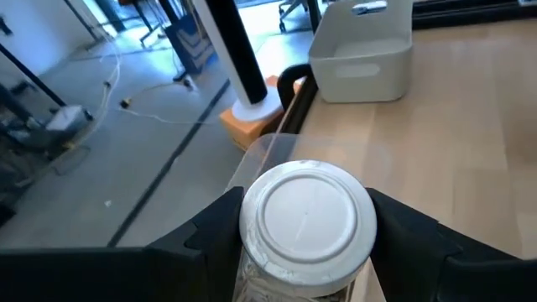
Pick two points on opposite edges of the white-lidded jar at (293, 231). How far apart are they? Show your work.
Physical size ~ 4.2 cm
Edge pixels: (239, 231), (376, 231)
Size in the image = 376 - 239 = 137 px
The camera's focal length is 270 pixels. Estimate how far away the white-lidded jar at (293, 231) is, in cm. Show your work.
Depth = focal length * physical size / size in the image = 270 * 4.2 / 137 = 8.3 cm
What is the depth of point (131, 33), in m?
4.092
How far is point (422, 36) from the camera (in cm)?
47.4
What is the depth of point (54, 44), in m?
3.783
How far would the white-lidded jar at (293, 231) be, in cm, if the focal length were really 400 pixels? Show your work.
Depth = focal length * physical size / size in the image = 400 * 4.2 / 137 = 12.3 cm
